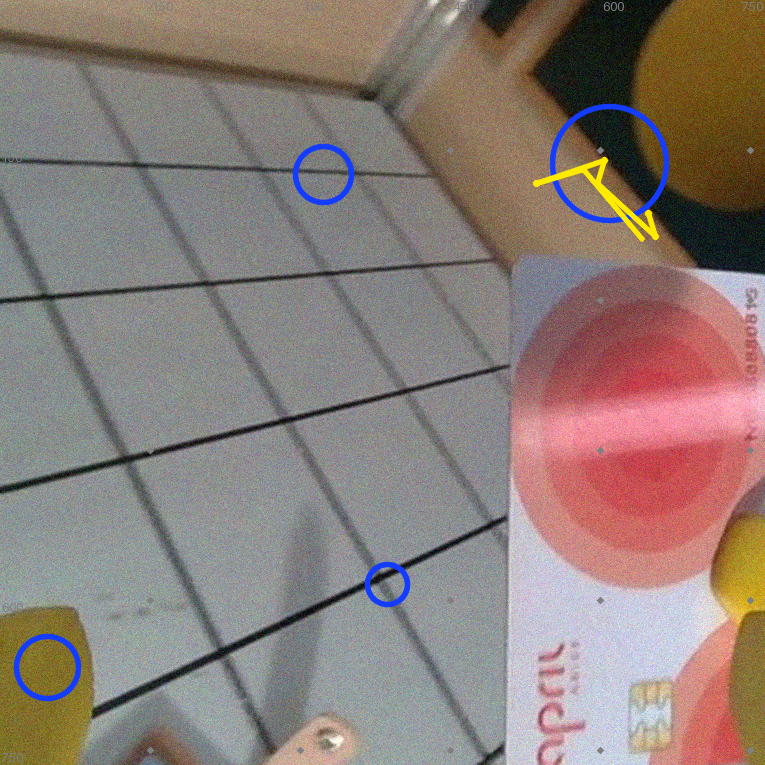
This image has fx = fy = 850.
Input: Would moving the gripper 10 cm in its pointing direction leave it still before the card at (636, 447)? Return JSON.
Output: {"result": false}
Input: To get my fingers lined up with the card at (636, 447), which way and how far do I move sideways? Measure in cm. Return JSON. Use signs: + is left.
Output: {"left_cm": -3.8}
